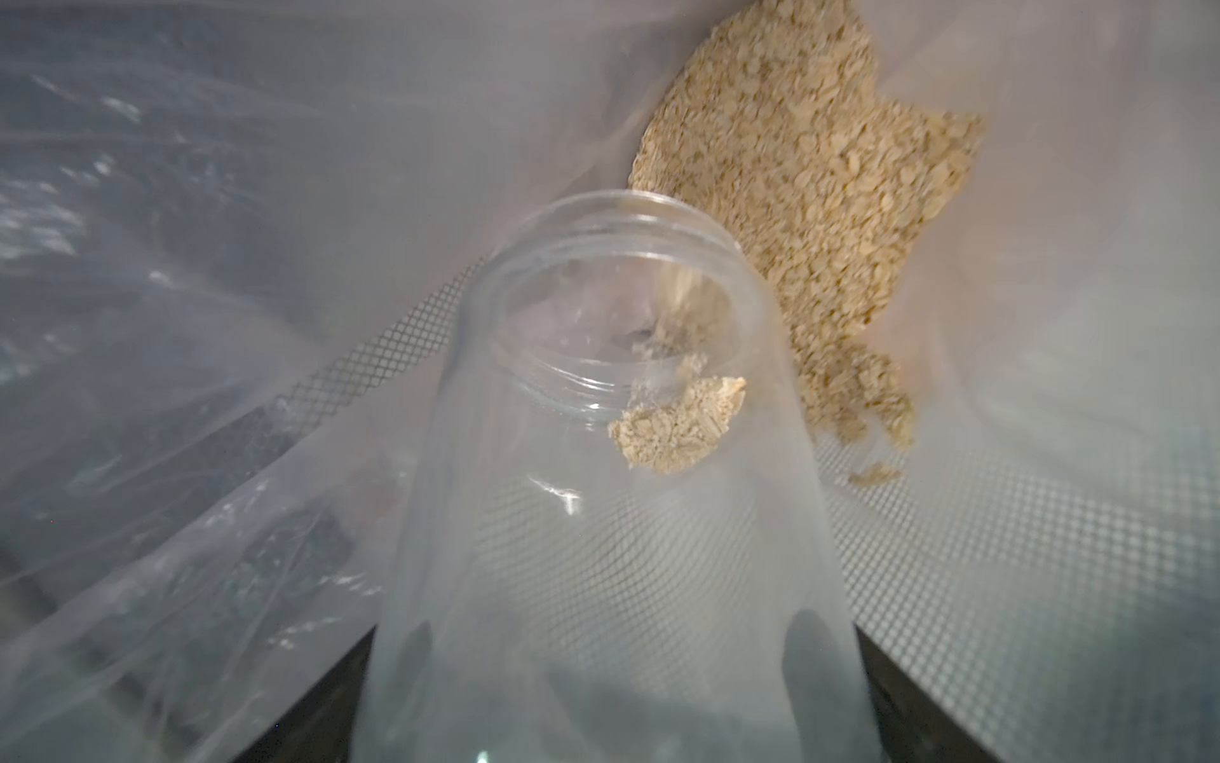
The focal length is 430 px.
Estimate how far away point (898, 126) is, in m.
0.18
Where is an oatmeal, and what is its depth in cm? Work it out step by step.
Location: (798, 197)
Edges: (631, 172), (916, 238)
Size in pixels = √((916 - 631)² + (238 - 172)²) = 293 px
Real size ≈ 14.6 cm
Distance from the camera = focal length × real size / size in pixels = 430 × 14.6 / 293 = 21.4 cm
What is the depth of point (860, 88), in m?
0.18
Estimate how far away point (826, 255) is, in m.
0.20
